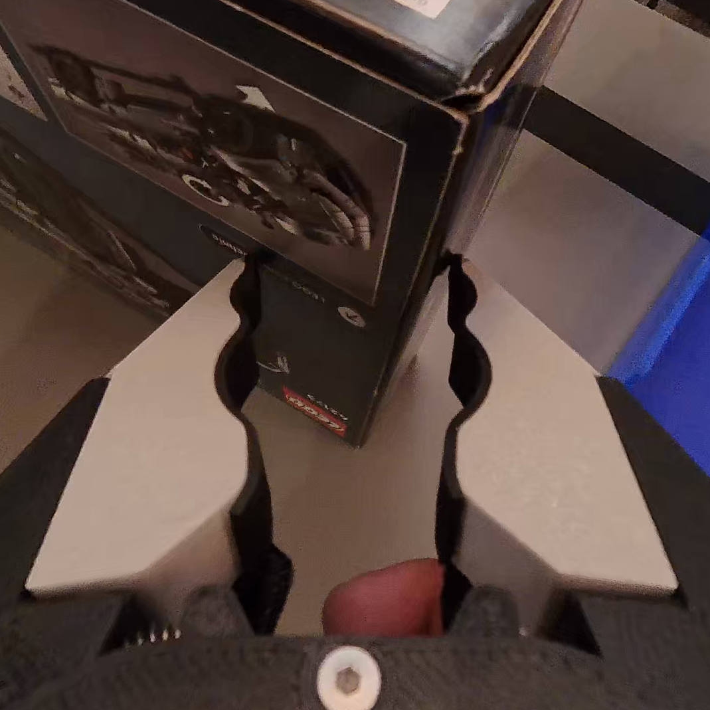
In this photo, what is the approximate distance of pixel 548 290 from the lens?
0.35 meters

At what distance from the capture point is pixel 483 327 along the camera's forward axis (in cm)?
10.4

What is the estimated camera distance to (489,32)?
7.6cm

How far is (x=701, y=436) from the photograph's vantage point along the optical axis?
1.061 feet

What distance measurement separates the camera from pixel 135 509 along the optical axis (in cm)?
7.1

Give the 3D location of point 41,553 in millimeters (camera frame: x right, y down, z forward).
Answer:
(-37, 23, 66)

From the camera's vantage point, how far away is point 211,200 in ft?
0.46

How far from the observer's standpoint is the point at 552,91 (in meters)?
0.40

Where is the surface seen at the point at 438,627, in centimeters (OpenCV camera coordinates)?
(4.2, 13.4, 28.2)

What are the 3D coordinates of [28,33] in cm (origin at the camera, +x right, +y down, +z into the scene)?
(-7.6, -7.6, 11.9)

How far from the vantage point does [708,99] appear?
407 millimetres

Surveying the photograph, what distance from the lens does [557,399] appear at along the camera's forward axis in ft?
0.29
